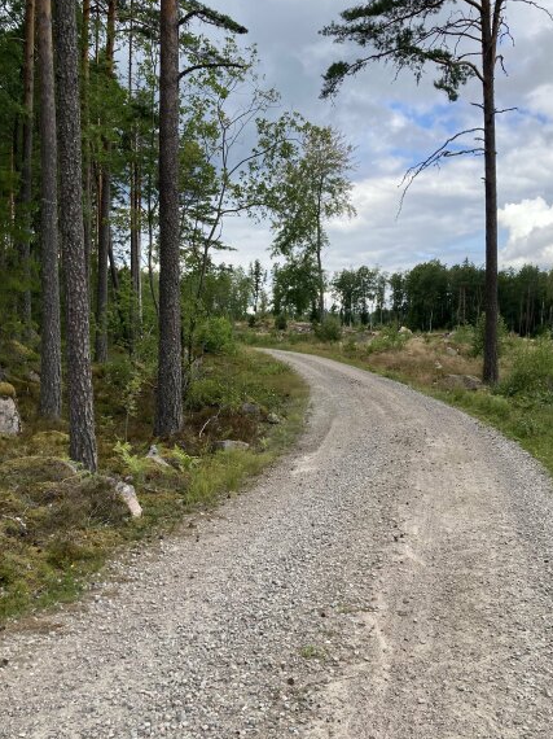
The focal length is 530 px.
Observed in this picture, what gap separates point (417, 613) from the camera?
449 centimetres

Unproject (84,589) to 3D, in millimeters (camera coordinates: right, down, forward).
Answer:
(-1802, 2071, 5104)

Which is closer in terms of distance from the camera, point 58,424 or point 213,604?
point 213,604

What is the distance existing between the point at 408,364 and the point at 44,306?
15171 mm

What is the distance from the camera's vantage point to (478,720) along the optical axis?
324cm

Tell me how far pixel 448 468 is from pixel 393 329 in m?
24.7

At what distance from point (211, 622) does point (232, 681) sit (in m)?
0.83

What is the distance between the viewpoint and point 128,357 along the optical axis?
1633 centimetres

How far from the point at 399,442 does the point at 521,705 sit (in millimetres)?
7241

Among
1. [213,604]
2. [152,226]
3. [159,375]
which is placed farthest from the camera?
[152,226]

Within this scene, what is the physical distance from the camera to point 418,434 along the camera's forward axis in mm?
11048

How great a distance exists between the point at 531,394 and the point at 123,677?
543 inches

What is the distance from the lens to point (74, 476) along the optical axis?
7.61 m

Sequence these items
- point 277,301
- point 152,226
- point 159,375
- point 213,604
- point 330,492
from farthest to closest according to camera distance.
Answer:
point 277,301
point 152,226
point 159,375
point 330,492
point 213,604

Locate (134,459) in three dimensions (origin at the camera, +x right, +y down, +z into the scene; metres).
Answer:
(-2.15, 1.37, 8.19)

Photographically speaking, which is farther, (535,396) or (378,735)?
(535,396)

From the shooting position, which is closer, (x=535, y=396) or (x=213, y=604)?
(x=213, y=604)

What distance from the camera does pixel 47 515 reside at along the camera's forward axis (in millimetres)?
6443

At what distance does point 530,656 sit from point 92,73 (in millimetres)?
16766

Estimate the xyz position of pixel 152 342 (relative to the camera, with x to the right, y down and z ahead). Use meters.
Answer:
(-3.31, -0.71, 14.43)

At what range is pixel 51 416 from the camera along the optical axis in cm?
1165

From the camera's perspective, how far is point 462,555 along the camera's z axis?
5.63m

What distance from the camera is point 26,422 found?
37.6 feet
